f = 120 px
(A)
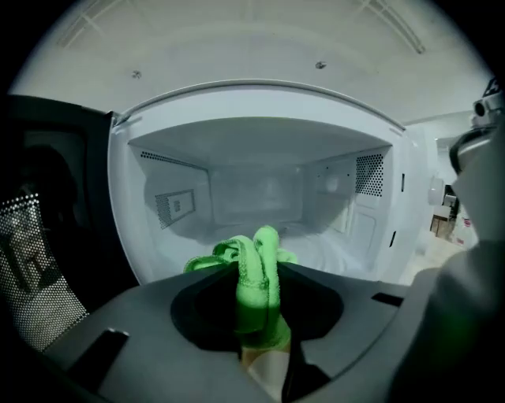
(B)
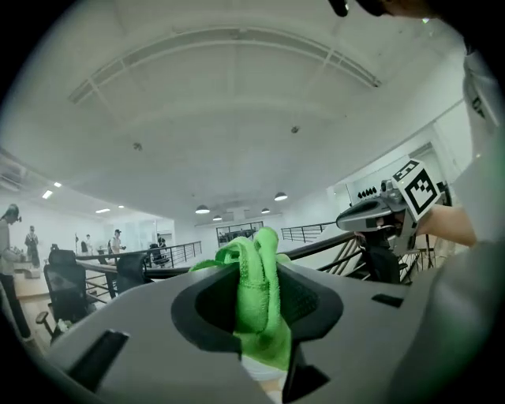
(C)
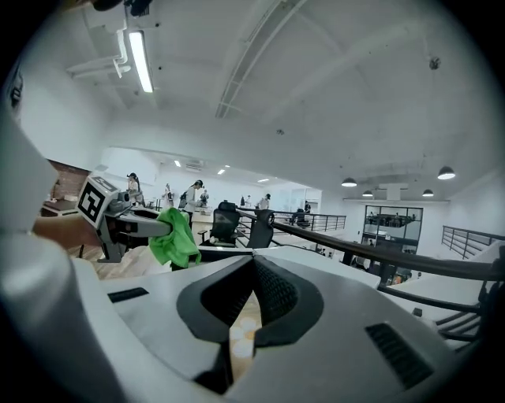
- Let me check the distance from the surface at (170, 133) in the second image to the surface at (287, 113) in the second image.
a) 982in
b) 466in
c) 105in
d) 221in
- c)
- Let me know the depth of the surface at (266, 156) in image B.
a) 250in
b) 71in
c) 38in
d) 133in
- d)
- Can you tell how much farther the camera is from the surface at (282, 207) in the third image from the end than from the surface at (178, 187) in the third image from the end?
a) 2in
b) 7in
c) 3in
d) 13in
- b)
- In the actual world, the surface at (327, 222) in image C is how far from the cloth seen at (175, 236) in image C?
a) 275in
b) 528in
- a)
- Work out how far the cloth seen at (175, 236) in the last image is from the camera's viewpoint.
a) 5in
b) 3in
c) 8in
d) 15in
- c)
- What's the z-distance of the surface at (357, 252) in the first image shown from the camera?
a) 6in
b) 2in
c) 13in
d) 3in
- a)
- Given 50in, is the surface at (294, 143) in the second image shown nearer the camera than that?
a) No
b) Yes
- a)
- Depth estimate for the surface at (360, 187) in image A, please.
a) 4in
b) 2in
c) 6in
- c)
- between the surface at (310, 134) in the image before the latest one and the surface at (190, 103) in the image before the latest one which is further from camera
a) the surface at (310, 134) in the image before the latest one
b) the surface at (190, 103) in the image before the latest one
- a)
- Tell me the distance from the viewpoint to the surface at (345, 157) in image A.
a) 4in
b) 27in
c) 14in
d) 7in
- d)
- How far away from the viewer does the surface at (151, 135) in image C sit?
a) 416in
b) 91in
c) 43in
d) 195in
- b)
